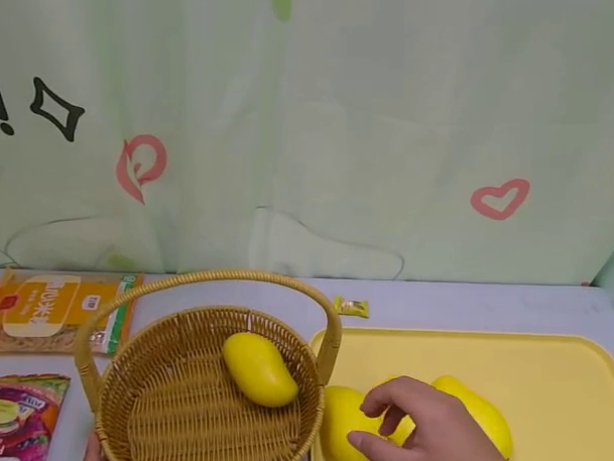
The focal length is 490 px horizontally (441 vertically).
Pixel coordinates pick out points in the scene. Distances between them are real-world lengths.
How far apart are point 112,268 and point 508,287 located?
2.134ft

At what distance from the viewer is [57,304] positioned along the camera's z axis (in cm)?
67.0

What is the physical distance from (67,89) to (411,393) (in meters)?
0.482

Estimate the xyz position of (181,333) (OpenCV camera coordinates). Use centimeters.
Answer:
(-16.6, 15.2, 64.7)

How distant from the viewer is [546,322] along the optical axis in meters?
0.774

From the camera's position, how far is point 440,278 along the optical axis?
2.684 feet

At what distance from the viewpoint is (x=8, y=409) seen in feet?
1.838

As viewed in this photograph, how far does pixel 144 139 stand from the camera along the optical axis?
65.6 cm

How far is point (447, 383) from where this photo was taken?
2.062 ft

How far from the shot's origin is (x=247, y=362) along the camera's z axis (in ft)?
2.005

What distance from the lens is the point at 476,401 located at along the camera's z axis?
1.935 feet

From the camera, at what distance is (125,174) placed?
614 mm

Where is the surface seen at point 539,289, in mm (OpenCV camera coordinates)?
(384, 109, 827)

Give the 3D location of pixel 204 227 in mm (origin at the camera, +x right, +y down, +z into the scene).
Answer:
(-154, -4, 734)
